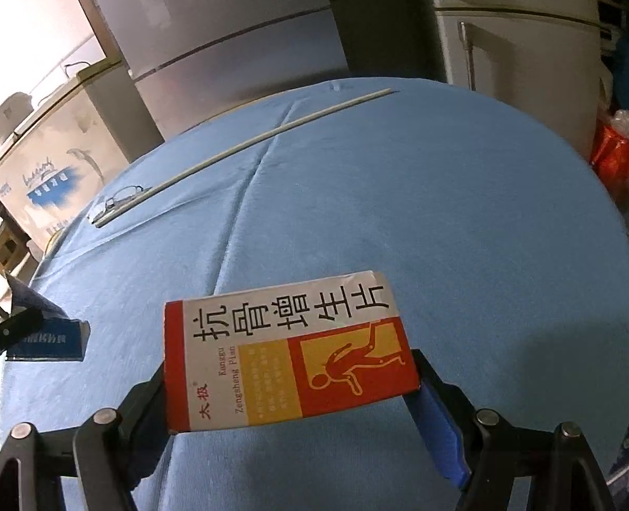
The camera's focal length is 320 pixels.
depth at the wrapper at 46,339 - 12.6 centimetres
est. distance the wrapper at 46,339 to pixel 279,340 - 13.9 centimetres
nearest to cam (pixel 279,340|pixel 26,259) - pixel 279,340
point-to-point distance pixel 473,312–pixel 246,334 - 15.9 centimetres
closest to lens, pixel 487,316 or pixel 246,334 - pixel 246,334
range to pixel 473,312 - 19.3 centimetres
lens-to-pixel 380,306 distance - 10.9 centimetres
